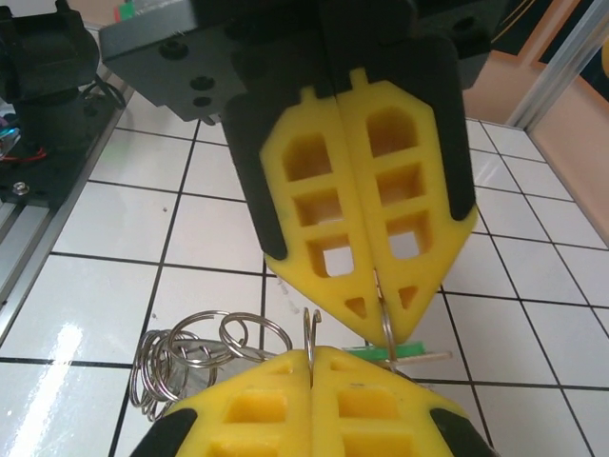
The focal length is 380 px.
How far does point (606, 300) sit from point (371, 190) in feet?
1.768

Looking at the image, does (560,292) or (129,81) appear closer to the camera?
(129,81)

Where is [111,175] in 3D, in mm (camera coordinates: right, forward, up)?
(-216, 420, 64)

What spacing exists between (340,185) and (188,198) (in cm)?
36.5

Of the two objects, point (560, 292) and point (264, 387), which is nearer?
point (264, 387)

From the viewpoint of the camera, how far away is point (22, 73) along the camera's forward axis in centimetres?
32.5

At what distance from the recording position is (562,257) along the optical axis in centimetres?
50.5

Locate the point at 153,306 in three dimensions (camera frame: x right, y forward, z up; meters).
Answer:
(-0.133, 0.331, -0.065)

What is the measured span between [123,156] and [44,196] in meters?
0.101

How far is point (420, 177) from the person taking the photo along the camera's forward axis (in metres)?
0.085

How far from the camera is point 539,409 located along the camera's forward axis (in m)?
0.349

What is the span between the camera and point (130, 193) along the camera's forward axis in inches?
16.09

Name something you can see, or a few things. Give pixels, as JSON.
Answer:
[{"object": "keyring", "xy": [182, 357]}, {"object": "green key", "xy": [376, 351]}]

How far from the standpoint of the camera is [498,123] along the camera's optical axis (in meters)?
0.792

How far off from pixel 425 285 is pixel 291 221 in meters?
0.035

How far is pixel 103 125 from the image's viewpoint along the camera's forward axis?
46.7 centimetres

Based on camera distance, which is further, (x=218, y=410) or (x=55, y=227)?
(x=55, y=227)

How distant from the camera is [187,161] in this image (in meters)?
0.462
